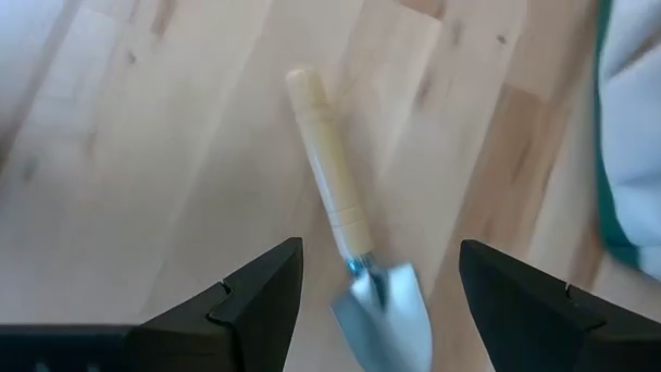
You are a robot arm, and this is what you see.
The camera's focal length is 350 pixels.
What is the forward (approach-axis) distance from the jaw tips to the wooden handle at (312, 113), in centimeters? A rough figure will do. Digits only. -> 7
What is the forward (approach-axis) distance from the jaw tips to the wooden-handled trowel, in centimeters? A rough figure will do. Digits only. -> 5
how much do we translate the arm in the plane at right angles to the fingers to target the wooden handle
Report lengths in centimeters. A rough figure will do. Digits only. Count left and up as positive. -> [3, 4]
Tell me whether the hand should shift up or down, as the wrist camera sees it, to point at the wooden-handled trowel. -> down
